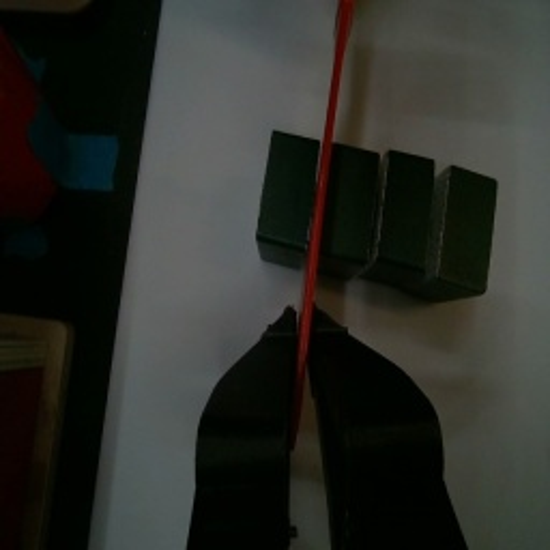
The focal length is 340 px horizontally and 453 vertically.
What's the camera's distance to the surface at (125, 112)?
The depth is 16.9 cm.
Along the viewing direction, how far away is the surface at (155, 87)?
It's roughly 16.9 cm from the lens.
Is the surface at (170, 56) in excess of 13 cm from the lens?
yes
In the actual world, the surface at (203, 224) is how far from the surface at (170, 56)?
It's about 6.8 cm.
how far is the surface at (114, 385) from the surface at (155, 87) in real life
Approximately 11.2 cm.
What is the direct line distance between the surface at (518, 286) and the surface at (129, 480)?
approx 19.5 cm
